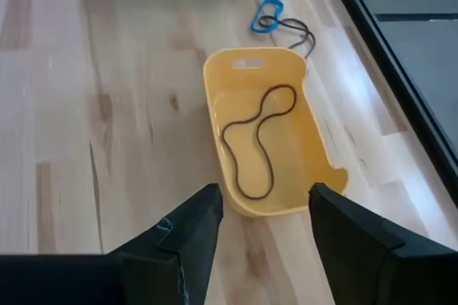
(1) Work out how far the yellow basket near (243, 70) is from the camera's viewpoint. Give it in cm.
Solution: Depth: 27.7 cm.
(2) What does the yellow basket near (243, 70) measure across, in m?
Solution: I'd put it at 0.098 m.
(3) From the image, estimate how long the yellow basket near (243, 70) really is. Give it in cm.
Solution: About 15.8 cm.
